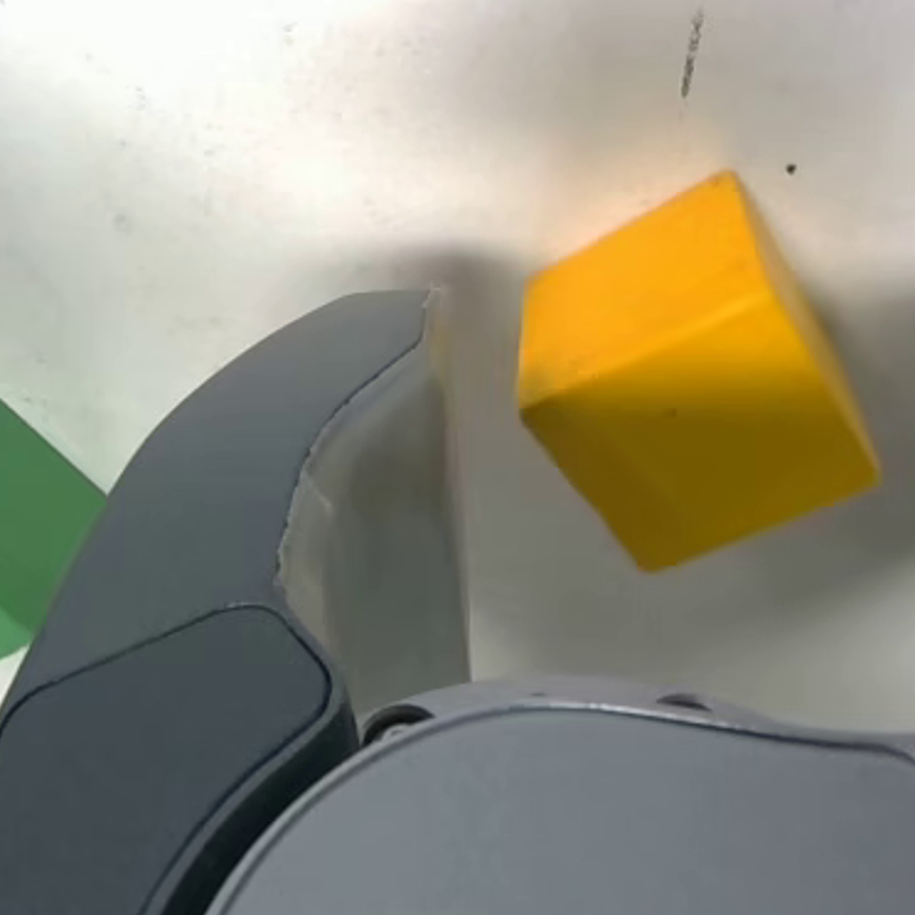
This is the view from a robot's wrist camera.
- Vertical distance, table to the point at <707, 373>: 38 millimetres
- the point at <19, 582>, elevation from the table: 33 millimetres
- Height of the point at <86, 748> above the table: 117 millimetres
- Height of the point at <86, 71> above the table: 0 millimetres
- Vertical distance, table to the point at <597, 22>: 0 millimetres
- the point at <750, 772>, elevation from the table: 120 millimetres
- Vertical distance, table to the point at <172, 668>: 111 millimetres
